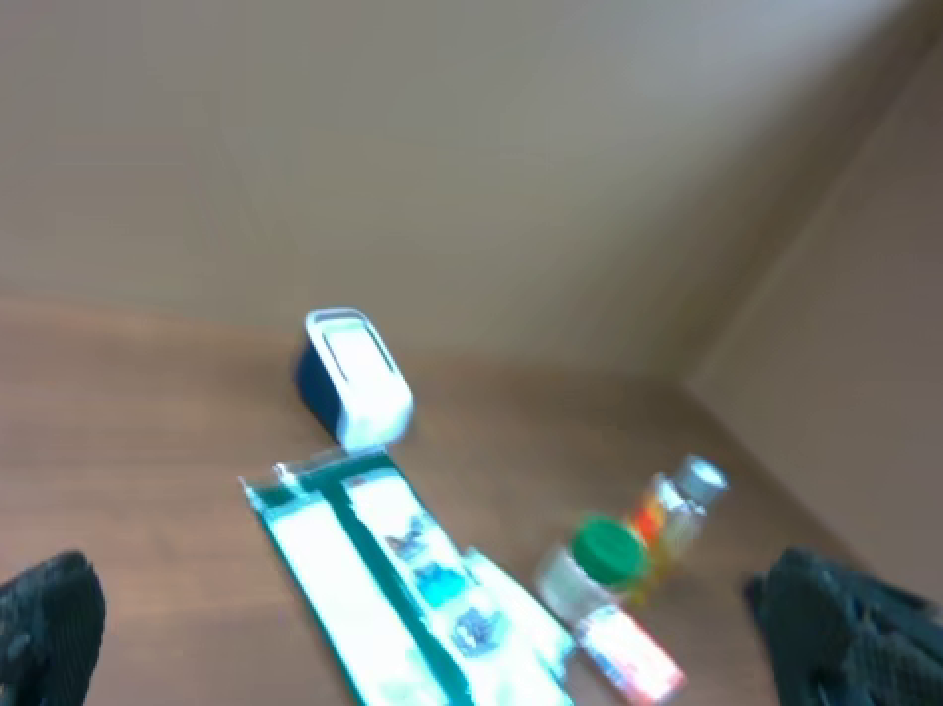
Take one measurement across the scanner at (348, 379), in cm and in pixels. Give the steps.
Real span ≈ 10.2 cm
Opposite edges: (305, 404), (392, 356)
Apparent span = √((392 − 305)² + (404 − 356)²) = 99 px
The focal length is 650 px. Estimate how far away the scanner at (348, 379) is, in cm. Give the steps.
Distance from the camera = focal length × real span ÷ apparent span = 650 × 10.2 ÷ 99 = 67.0 cm
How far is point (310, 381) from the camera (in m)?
0.654
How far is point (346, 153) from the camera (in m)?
0.681
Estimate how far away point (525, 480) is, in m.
0.725
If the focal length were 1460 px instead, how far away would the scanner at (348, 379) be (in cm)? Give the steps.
Distance from the camera = focal length × real span ÷ apparent span = 1460 × 10.2 ÷ 99 = 150.4 cm
